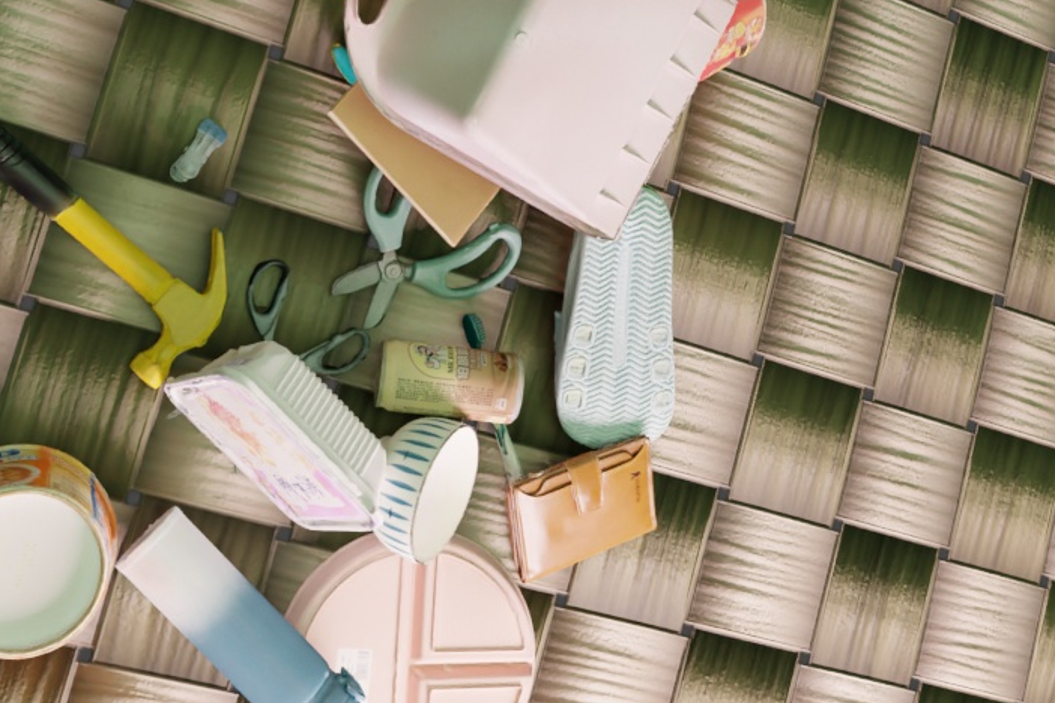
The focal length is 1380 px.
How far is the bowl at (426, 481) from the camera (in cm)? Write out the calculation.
Edge pixels: (436, 417), (415, 561)
Real size across the view ≈ 11.7 cm
Apparent size = √((436 - 415)² + (561 - 417)²) = 146 px
Depth = focal length × real size / apparent size = 1380 × 11.7 / 146 = 110.6 cm
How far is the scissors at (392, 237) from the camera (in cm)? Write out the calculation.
Edge pixels: (361, 194), (518, 261)
Real size across the view ≈ 14.1 cm
Apparent size = √((518 - 361)² + (261 - 194)²) = 171 px
Depth = focal length × real size / apparent size = 1380 × 14.1 / 171 = 113.8 cm
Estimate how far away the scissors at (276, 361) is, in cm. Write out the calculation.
Edge pixels: (207, 366), (366, 476)
Real size across the view ≈ 15.7 cm
Apparent size = √((366 - 207)² + (476 - 366)²) = 193 px
Depth = focal length × real size / apparent size = 1380 × 15.7 / 193 = 112.3 cm
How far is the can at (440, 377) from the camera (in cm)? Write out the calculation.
Edge pixels: (379, 373), (524, 391)
Real size across the view ≈ 12.0 cm
Apparent size = √((524 - 379)² + (391 - 373)²) = 146 px
Depth = focal length × real size / apparent size = 1380 × 12.0 / 146 = 113.4 cm
